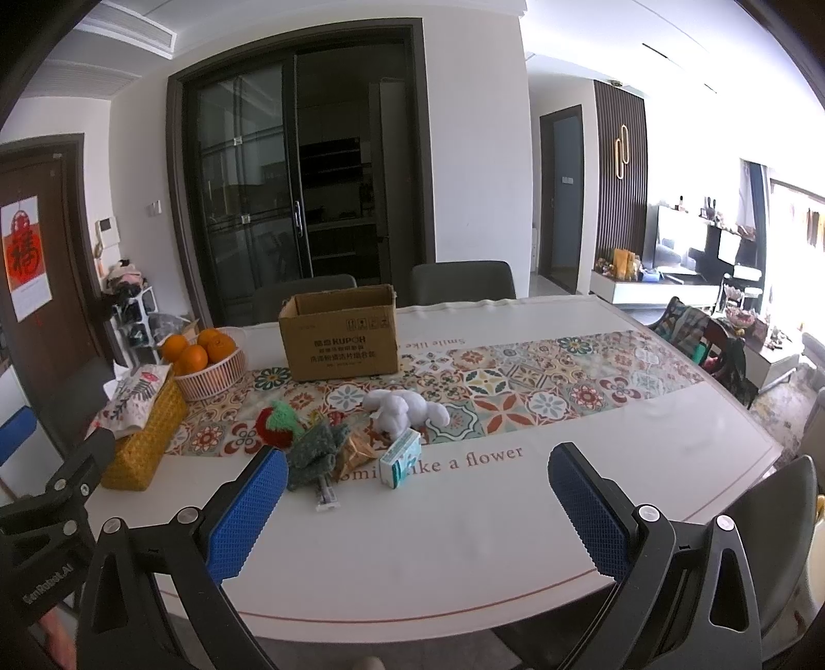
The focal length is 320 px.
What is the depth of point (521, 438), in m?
0.476
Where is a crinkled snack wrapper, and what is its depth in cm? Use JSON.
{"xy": [356, 454], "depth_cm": 43.3}
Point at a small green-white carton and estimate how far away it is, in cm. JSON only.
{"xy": [400, 459], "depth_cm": 39.6}
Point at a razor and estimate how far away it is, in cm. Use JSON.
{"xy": [326, 495], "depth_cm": 38.3}
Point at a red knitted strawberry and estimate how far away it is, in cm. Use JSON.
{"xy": [277, 425], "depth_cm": 45.0}
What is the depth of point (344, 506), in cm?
38.4
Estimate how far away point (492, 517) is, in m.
0.357
